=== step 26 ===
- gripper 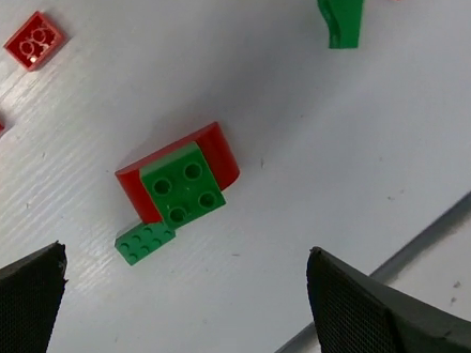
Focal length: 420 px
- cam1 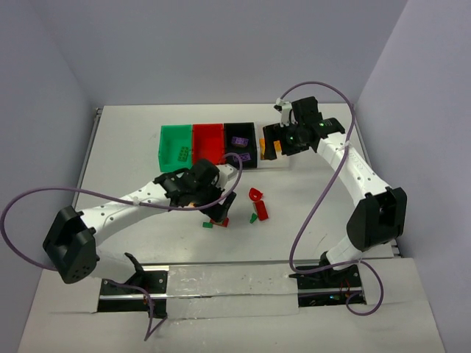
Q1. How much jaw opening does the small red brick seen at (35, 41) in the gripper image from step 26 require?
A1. Roughly 26 mm

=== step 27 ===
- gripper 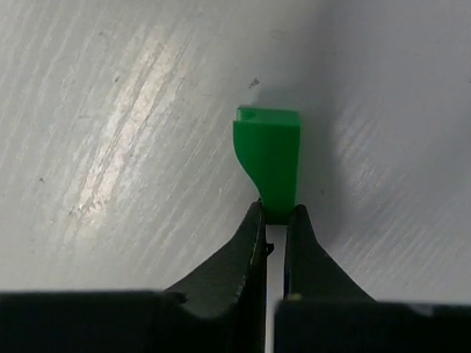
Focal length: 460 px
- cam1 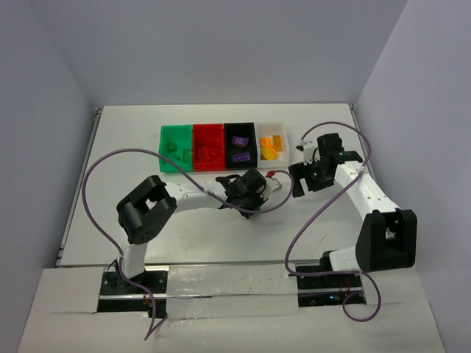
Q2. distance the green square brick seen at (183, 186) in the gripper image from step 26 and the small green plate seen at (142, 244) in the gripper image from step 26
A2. Roughly 57 mm

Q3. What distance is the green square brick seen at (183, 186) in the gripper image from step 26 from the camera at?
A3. Roughly 198 mm

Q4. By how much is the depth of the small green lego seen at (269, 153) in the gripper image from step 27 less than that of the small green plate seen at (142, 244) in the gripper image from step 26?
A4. 112 mm

